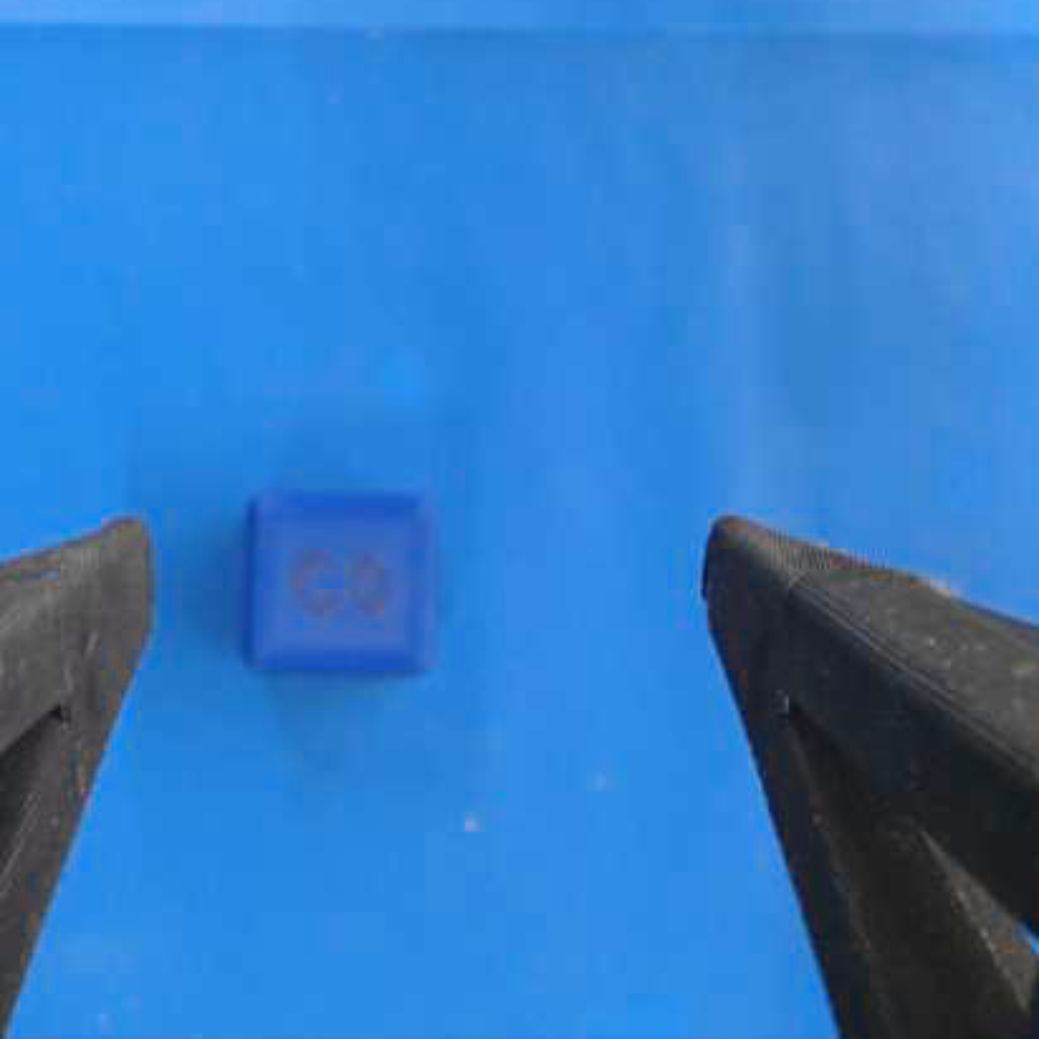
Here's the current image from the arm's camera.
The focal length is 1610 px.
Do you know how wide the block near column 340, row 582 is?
3.8cm

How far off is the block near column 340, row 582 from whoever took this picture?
33.4cm

